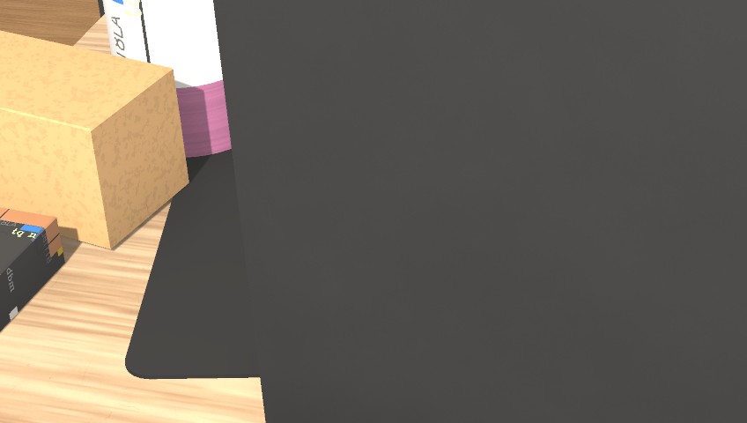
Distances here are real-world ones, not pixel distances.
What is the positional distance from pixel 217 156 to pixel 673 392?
13.88 inches

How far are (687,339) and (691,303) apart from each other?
16 mm

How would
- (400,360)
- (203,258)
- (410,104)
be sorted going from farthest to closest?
(203,258), (400,360), (410,104)

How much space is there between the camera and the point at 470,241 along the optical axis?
26.03 inches

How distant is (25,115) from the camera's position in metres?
0.861

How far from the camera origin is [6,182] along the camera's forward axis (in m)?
0.892

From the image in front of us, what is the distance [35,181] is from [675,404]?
0.354m

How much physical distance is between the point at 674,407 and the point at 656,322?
1.44 inches

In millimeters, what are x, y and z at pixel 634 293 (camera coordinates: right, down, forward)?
(91, 29, 646)

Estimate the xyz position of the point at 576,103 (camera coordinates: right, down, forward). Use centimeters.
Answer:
(6.7, -3.6, 61.4)

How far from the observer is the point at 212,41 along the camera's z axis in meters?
0.918

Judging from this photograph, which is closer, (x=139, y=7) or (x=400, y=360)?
(x=400, y=360)

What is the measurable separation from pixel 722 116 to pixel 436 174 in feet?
0.350

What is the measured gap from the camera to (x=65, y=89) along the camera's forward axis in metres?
0.878

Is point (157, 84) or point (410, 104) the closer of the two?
point (410, 104)

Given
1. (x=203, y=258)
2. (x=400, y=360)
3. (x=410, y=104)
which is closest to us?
(x=410, y=104)

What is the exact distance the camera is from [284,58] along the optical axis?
65.0cm

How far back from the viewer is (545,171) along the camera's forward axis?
0.633 meters

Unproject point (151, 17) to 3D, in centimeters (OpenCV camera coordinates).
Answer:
(-10.8, -9.5, 90.7)

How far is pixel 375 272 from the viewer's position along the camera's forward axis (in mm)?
685

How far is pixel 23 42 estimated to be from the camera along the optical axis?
3.030 ft

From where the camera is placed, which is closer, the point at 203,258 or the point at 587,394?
the point at 587,394

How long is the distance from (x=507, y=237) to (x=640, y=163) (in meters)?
0.061
